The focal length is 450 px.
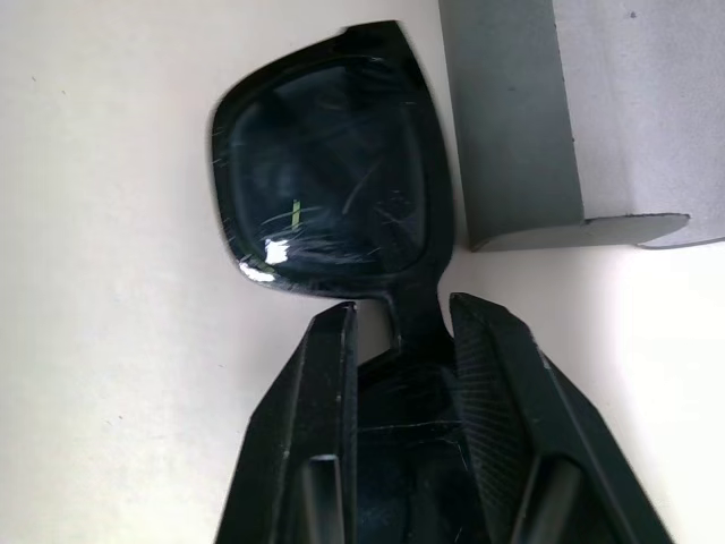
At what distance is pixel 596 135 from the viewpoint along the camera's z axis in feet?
0.34

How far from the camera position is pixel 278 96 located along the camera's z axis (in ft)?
0.34

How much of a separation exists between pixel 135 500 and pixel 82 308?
48 millimetres

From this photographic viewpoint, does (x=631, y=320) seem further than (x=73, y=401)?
Yes

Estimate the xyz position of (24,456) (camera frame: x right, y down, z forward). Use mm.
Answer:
(-77, 43, 102)

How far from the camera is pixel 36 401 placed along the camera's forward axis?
0.10 m

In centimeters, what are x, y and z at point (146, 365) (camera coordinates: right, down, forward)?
(-5.3, 2.3, 11.1)

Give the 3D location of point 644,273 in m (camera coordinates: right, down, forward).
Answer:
(0.095, 0.001, 0.145)

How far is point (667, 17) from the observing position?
115 mm

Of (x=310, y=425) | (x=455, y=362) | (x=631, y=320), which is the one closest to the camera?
(x=310, y=425)

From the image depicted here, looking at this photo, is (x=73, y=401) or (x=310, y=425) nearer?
(x=310, y=425)

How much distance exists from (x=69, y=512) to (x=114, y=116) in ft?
0.33

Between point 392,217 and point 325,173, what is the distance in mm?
19

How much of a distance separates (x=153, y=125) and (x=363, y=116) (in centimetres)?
5.8

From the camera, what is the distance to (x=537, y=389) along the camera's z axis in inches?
2.58

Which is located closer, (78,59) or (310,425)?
(310,425)

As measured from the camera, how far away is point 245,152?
103 millimetres

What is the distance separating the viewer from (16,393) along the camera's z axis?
10.3 centimetres

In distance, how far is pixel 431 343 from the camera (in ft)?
0.33

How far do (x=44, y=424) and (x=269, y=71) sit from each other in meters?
0.10

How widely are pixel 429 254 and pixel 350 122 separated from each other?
0.121 ft

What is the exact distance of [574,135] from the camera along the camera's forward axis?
102 millimetres

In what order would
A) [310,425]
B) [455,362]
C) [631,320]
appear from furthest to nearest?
1. [631,320]
2. [455,362]
3. [310,425]
